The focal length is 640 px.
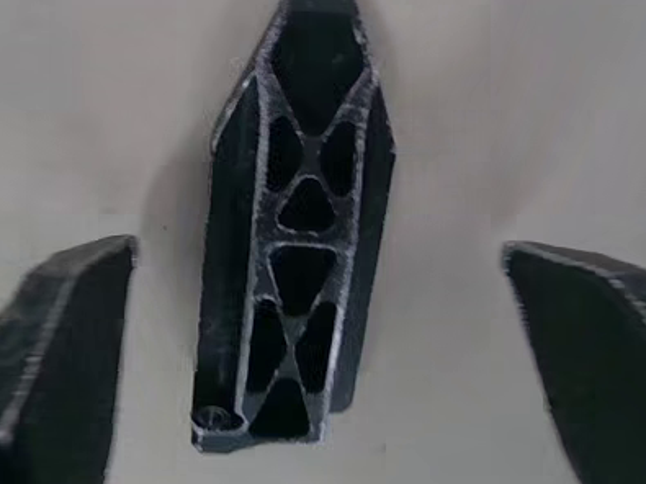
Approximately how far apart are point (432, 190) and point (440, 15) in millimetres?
28

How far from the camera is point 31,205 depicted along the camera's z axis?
0.106 metres

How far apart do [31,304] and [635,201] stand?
0.093 meters

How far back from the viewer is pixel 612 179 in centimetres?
10.7

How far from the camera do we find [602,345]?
8.2cm

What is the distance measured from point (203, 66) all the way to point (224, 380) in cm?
4.9

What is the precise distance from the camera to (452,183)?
0.105 meters

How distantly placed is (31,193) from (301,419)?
0.058 metres

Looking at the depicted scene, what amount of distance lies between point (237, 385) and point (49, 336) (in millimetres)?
40

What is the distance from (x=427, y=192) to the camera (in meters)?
0.105

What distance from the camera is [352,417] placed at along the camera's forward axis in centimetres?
11.4

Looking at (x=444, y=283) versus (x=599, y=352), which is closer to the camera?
(x=599, y=352)

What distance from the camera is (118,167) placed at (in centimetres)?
10.3

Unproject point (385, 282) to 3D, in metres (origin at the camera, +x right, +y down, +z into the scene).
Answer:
(0.010, 0.007, 0.110)

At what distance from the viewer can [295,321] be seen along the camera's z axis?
99 millimetres

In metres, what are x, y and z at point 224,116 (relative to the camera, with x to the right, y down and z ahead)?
(-0.015, -0.019, 0.095)

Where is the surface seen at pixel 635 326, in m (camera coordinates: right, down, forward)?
(0.035, 0.009, 0.074)

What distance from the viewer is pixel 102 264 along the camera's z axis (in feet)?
0.289

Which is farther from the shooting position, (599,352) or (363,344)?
(363,344)
